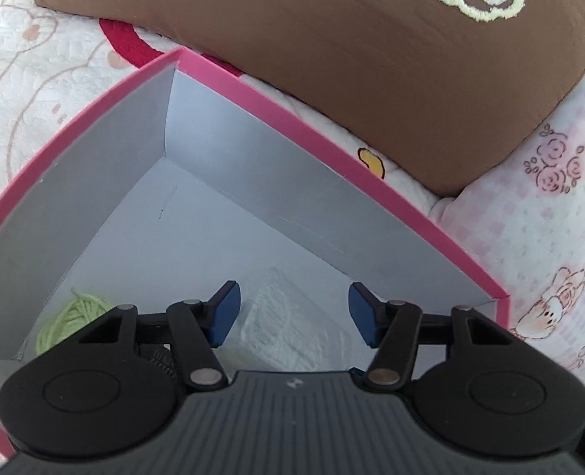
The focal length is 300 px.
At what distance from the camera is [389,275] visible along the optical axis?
232mm

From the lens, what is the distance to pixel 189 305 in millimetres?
104

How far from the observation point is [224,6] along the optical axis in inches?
8.63

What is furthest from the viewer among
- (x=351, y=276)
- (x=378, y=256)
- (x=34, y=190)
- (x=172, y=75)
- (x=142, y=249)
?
(x=351, y=276)

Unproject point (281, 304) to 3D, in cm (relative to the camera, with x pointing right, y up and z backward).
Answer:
(-0.9, -5.1, -22.8)

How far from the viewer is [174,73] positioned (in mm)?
149

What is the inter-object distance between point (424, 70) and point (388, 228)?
15.9 centimetres

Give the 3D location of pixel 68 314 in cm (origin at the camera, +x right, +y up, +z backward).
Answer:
(-10.8, -3.9, -11.5)

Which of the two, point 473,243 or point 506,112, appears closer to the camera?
point 506,112

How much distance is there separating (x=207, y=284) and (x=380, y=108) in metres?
0.226

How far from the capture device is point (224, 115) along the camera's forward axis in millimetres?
167

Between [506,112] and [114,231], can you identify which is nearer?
[114,231]

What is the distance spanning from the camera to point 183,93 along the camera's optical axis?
0.531ft

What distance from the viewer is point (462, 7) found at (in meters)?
0.169

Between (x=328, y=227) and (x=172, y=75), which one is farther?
(x=328, y=227)

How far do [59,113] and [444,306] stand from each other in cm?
37.7

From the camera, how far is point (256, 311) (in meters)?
0.218

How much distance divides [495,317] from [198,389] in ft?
0.733

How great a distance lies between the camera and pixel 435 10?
0.592 ft

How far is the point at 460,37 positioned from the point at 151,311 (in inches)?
12.86

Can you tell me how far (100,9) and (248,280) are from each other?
33.8cm

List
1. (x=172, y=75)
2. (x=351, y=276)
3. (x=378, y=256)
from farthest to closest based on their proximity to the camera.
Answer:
(x=351, y=276) > (x=378, y=256) > (x=172, y=75)

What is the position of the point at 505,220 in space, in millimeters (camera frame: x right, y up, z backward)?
(222, 14, -260)
